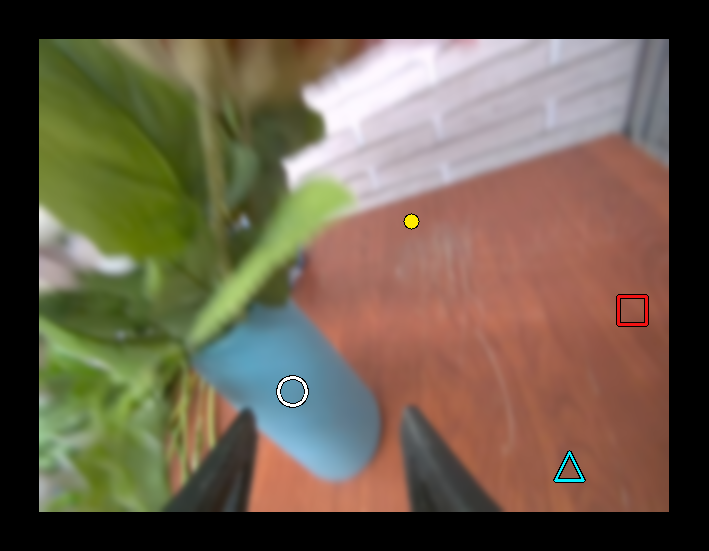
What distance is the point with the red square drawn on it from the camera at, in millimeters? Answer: 287 millimeters
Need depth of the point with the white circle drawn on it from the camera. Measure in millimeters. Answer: 185 millimeters
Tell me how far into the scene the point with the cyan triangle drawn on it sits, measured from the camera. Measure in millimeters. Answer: 230 millimeters
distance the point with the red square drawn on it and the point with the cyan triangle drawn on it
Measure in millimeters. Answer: 158 millimeters
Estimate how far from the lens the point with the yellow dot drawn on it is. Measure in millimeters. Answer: 512 millimeters
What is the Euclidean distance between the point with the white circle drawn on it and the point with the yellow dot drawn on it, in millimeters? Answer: 398 millimeters
